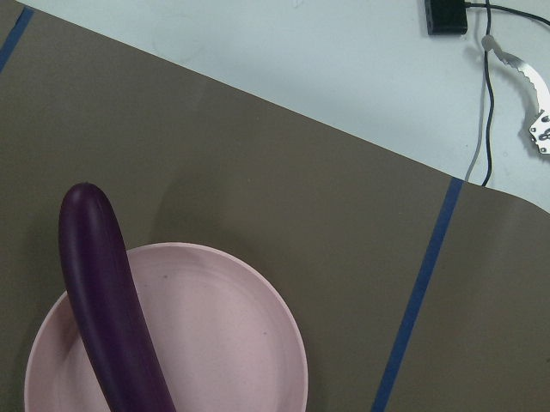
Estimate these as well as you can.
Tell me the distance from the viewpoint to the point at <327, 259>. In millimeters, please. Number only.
332
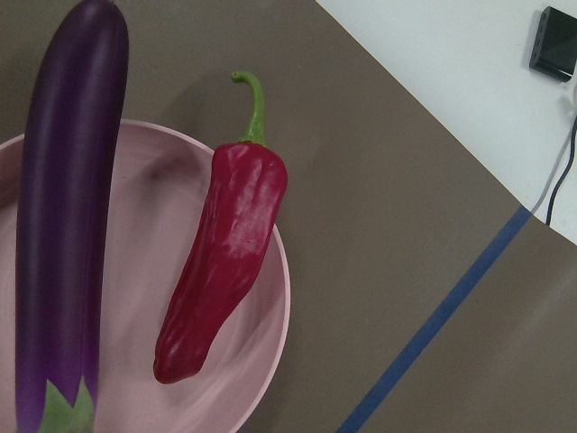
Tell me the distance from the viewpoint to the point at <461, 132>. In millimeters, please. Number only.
419
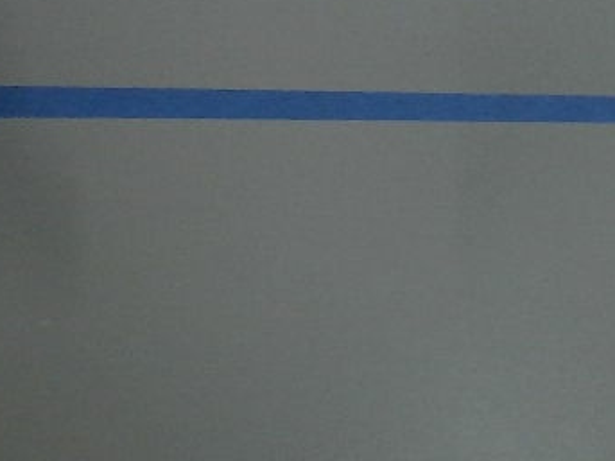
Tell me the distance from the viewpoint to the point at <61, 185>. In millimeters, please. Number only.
263
